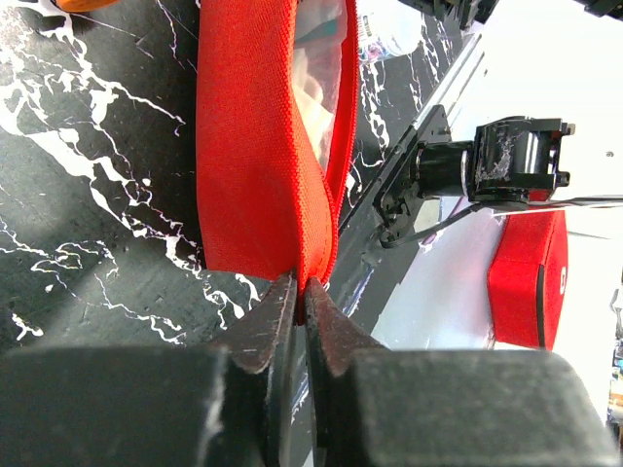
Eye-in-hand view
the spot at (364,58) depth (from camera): 33.4 cm
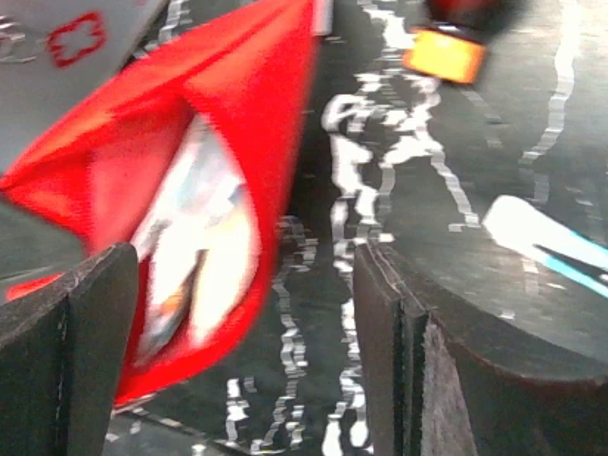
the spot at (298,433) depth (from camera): 34.0 cm
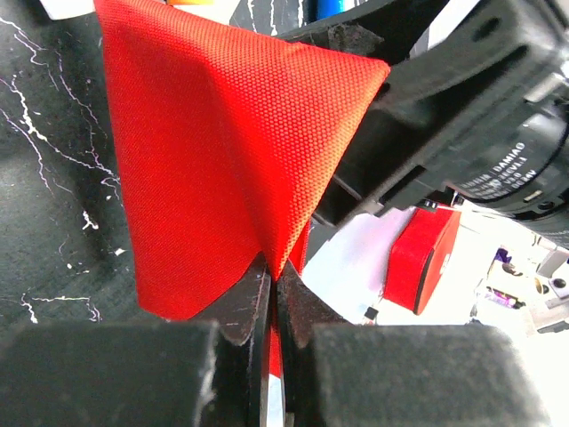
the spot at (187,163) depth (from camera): 15.9 cm
